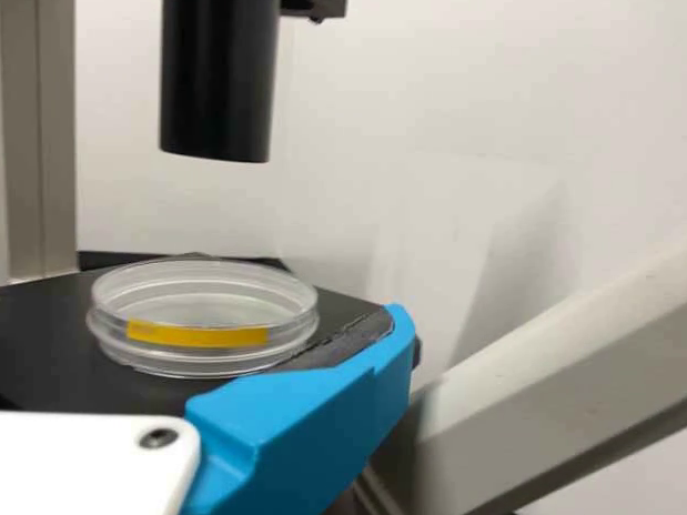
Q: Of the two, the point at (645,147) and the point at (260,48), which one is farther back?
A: point at (645,147)
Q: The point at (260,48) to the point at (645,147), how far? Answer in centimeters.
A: 24.3
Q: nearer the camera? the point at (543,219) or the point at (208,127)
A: point at (208,127)
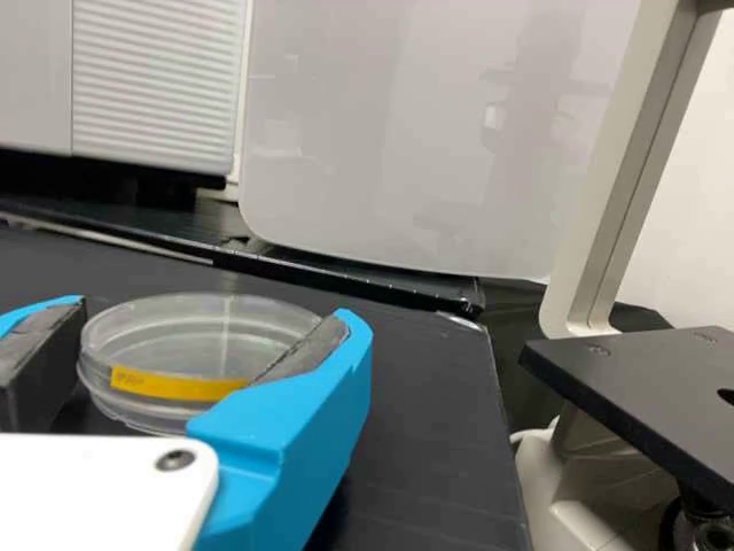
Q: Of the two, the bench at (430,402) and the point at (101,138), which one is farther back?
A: point at (101,138)
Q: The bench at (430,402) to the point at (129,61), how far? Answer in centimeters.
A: 41.6
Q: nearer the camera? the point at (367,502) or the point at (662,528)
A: point at (367,502)
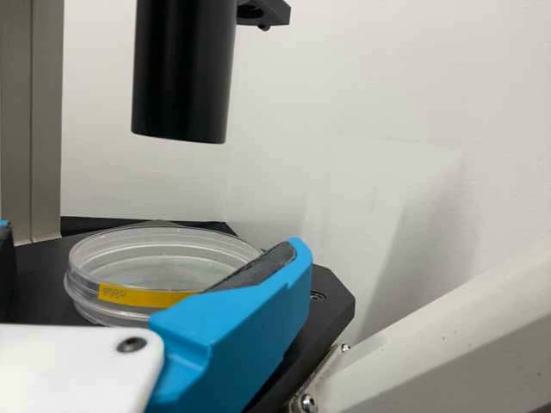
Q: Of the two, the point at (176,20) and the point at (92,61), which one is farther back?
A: point at (92,61)
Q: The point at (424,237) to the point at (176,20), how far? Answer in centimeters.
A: 30.6
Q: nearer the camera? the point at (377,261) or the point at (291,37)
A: point at (377,261)
